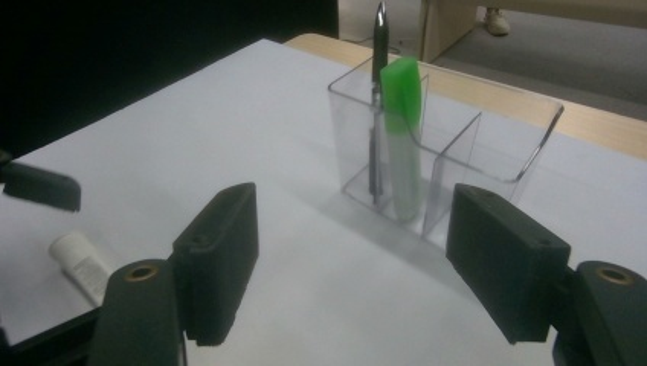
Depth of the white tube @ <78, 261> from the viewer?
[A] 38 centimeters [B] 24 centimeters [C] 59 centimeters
[B] 24 centimeters
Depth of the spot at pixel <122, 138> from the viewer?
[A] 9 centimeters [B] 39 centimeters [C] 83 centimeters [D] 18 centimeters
[B] 39 centimeters
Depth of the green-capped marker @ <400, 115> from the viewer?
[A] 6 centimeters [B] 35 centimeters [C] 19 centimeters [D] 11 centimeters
[C] 19 centimeters
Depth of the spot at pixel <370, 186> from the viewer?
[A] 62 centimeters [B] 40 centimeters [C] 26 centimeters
[C] 26 centimeters
